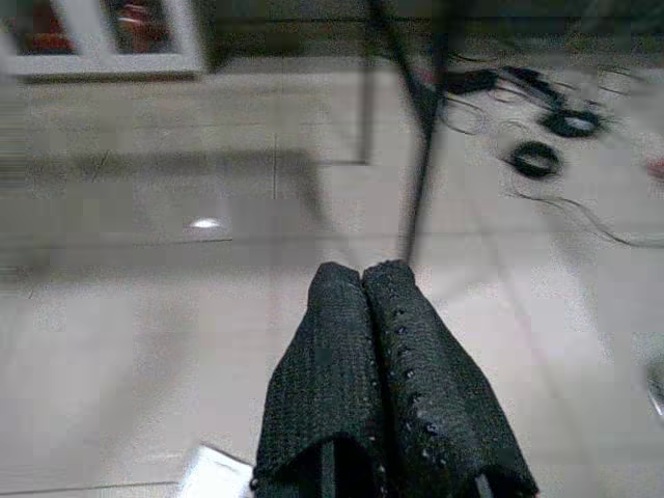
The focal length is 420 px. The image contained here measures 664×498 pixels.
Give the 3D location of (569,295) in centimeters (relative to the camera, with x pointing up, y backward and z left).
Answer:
(-11.8, -96.5, -55.2)

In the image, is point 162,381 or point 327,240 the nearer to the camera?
point 162,381

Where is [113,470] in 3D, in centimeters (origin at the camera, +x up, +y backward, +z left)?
(-39.3, -72.5, 37.6)

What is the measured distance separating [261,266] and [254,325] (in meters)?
0.16

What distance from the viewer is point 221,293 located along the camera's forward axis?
959mm

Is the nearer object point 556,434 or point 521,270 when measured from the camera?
point 556,434

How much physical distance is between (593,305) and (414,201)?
0.56 meters

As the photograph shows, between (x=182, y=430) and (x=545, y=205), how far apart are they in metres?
1.07

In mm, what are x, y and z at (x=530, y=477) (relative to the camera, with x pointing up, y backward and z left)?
(-38, -68, -33)

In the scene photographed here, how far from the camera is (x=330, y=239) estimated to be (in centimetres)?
107.4

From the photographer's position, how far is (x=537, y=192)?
3.990 ft

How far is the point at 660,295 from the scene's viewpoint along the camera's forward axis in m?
0.96

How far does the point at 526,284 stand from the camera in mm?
988

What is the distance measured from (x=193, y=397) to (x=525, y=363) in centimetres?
67.1

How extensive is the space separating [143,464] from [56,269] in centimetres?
53.5

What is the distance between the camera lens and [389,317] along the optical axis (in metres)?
0.07

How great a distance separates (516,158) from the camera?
131.9 cm

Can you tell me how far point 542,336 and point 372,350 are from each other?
0.96 m

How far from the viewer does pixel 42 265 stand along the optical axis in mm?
1010

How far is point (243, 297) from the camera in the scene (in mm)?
955
